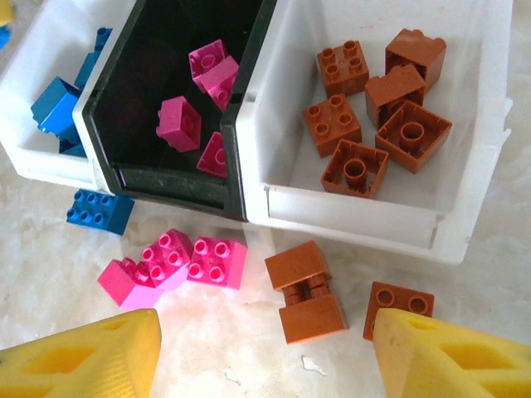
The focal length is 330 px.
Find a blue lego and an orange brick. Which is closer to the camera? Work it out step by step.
Blue lego: pixel (94, 211), depth ≈ 26.9 cm
Orange brick: pixel (343, 68), depth ≈ 23.1 cm
Depths: 23.1 < 26.9
Closer to the camera: orange brick
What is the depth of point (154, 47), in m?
0.258
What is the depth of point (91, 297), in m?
0.264
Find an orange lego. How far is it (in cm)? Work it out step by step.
Location: (330, 119)
Endpoints: (311, 134), (354, 115)
Apparent span = √((354 - 311)² + (134 - 115)²) = 47 px
True span ≈ 3.0 cm
Distance = focal length · true span / apparent span = 330 · 3.0 / 47 = 21.1 cm
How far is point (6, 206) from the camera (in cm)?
34.0
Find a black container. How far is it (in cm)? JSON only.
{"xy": [146, 70], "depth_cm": 25.4}
